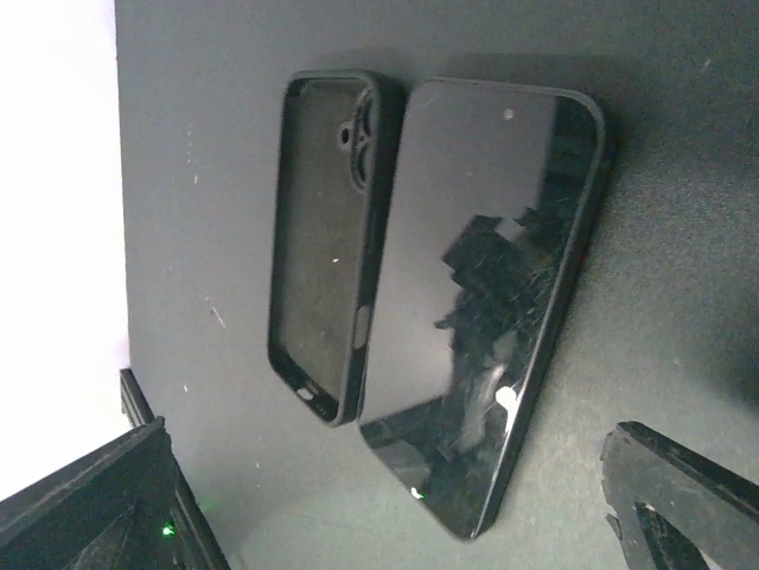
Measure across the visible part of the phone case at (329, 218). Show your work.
Physical span ≈ 15.2 cm
Edges: (306, 404), (348, 71)
Span in pixels = √((348 - 306)² + (404 - 71)²) = 336 px
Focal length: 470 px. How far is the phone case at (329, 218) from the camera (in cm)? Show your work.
Distance = focal length · physical span / span in pixels = 470 · 15.2 / 336 = 21.3 cm
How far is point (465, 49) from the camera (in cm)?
14.4
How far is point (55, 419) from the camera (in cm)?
67.8
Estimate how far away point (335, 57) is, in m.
0.198
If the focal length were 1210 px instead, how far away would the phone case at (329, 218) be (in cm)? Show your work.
Distance = focal length · physical span / span in pixels = 1210 · 15.2 / 336 = 54.7 cm
